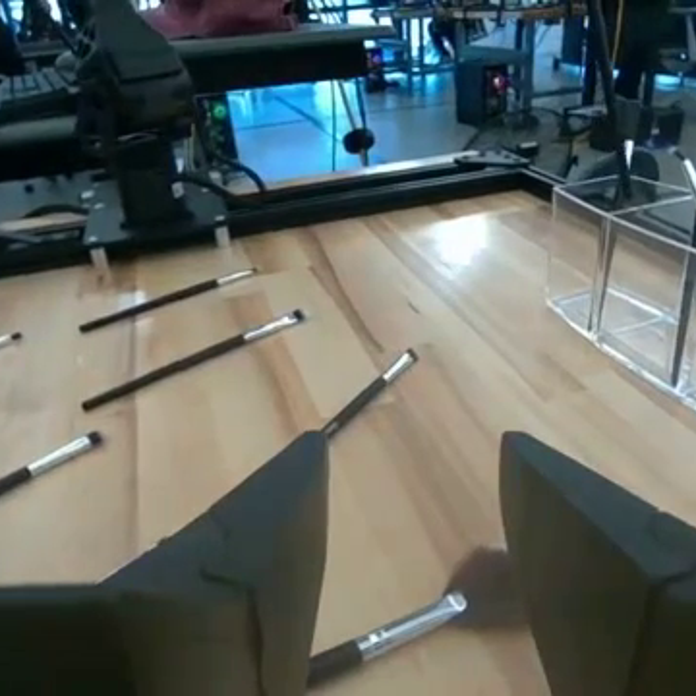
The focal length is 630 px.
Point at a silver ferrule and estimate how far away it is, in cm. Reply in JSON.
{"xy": [401, 631], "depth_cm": 21.2}
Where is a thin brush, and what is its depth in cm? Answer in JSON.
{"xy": [478, 606], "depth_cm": 22.0}
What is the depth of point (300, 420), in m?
0.323
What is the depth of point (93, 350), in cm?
40.4
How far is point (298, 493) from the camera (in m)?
0.078
